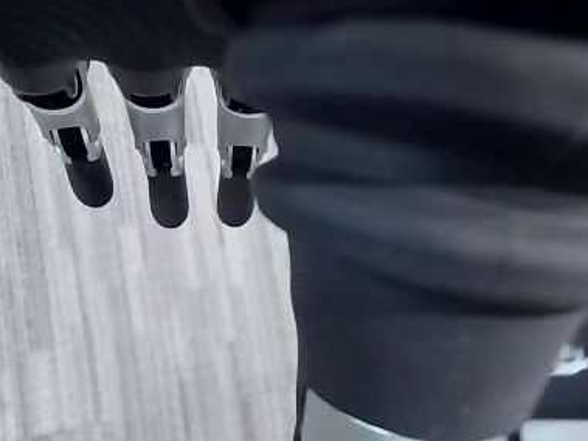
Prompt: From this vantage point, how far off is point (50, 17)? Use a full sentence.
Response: The camera sees point (50, 17) at a depth of 3.0 inches.

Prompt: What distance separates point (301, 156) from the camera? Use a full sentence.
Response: The camera sees point (301, 156) at a depth of 2.5 inches.

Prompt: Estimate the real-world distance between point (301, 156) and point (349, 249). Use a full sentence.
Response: A straight line from point (301, 156) to point (349, 249) would be 0.5 inches long.

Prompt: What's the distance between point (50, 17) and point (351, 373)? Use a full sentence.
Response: A straight line from point (50, 17) to point (351, 373) would be 2.8 inches long.

